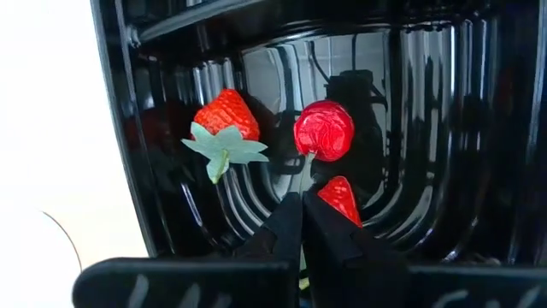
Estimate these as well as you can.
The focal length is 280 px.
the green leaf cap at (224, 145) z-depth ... 12.4 centimetres.
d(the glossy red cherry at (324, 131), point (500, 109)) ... 6.4 centimetres.
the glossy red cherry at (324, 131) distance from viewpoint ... 11.4 centimetres.
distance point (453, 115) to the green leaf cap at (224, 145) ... 10.0 centimetres.
